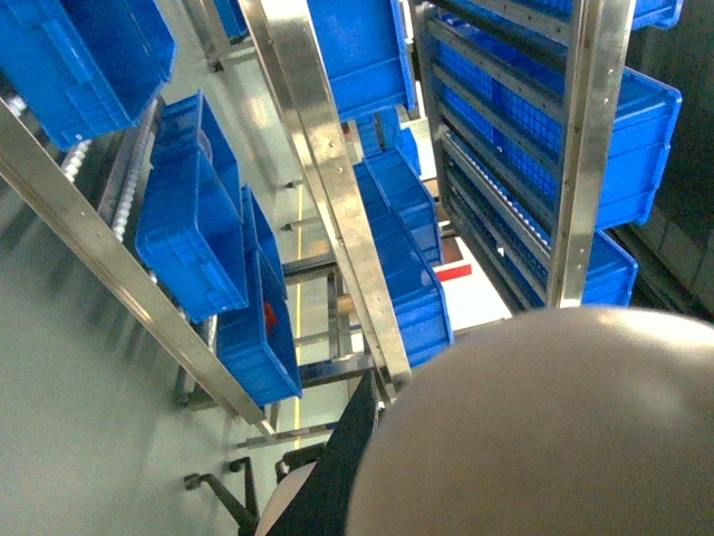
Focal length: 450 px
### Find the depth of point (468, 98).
About 153.4 cm.

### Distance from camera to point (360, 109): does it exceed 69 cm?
Yes.

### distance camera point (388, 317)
Around 130.7 cm.

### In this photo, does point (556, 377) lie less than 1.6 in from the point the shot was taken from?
No.

